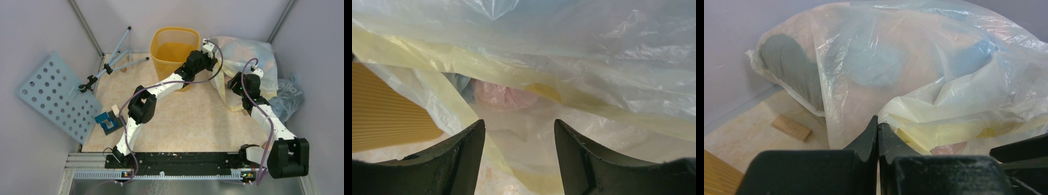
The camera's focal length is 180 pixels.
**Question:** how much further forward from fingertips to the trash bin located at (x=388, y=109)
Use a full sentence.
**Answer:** The fingertips would come level with the trash bin located at (x=388, y=109) after a forward move of 75 mm.

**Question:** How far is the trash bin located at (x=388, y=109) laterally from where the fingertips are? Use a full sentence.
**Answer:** Centering the tool tip on the trash bin located at (x=388, y=109) calls for a sideways translation of 199 mm left.

